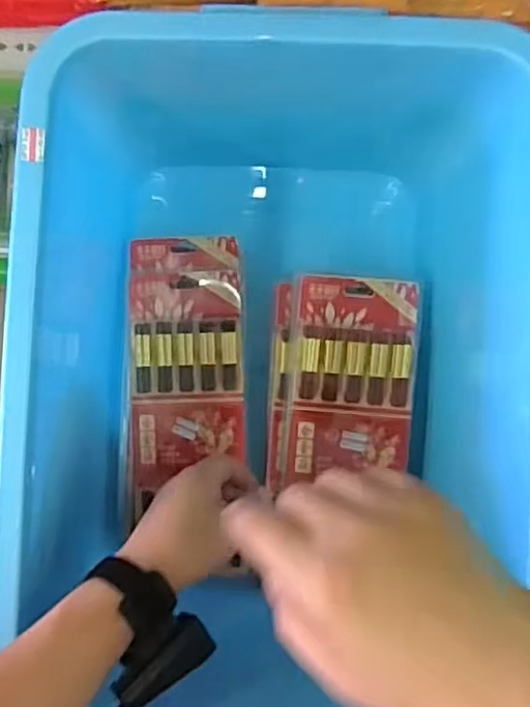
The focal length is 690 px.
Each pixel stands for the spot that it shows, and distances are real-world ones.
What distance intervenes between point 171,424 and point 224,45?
345mm

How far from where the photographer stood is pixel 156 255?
0.69m

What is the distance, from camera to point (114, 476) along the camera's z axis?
2.323 ft

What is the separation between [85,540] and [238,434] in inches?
6.79

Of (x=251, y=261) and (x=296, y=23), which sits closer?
(x=296, y=23)

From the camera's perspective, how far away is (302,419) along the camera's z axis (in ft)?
2.15

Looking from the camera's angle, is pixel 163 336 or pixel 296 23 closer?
pixel 296 23

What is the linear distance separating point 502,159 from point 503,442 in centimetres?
21.2

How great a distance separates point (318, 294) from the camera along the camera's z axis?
0.65 metres

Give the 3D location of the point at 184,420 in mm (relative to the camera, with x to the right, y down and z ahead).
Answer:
(-79, 65, 668)

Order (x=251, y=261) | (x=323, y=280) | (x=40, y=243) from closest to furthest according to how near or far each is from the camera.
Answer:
(x=40, y=243) < (x=323, y=280) < (x=251, y=261)

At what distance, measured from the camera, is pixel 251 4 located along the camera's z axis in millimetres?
518

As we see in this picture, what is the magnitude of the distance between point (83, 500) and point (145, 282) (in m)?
0.22

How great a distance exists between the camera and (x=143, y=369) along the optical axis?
662 millimetres

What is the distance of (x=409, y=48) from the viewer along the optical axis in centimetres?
51.0

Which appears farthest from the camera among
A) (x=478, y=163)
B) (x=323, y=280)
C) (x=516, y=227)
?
(x=323, y=280)

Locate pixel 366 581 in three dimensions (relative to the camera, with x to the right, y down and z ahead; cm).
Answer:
(4.1, 9.2, 28.9)

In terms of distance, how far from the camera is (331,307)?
25.83 inches

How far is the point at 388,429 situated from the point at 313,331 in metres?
0.11

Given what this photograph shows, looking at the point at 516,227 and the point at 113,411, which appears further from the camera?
the point at 113,411

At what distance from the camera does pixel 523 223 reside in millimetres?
506

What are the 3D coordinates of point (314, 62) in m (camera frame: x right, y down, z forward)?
(0.038, -0.228, 0.538)

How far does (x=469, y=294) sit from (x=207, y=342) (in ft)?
0.79
